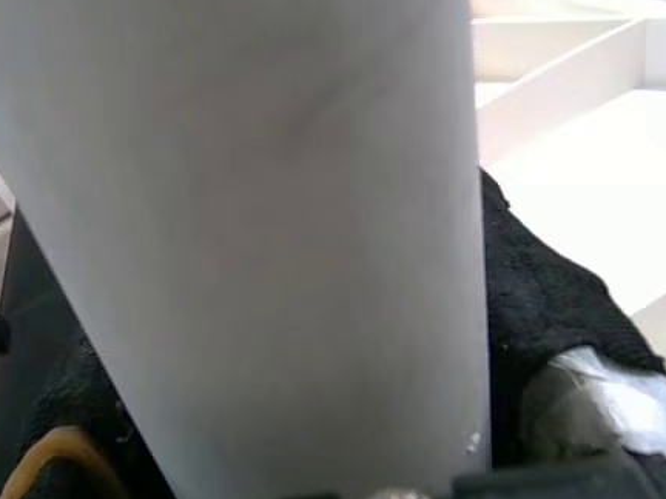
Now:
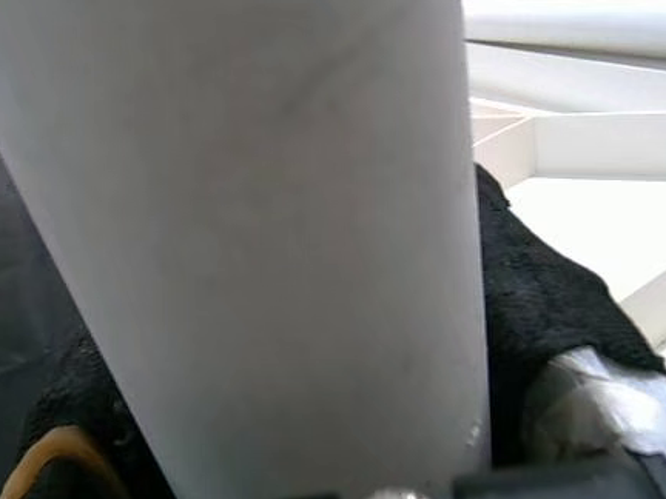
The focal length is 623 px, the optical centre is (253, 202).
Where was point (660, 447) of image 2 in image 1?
on the gripper
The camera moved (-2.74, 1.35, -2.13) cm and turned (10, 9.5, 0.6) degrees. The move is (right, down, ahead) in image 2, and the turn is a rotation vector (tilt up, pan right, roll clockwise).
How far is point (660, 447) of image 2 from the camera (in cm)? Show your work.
In image 1: it moves with the camera, so can't triangulate
Depth by eye ≈ 6.4 cm
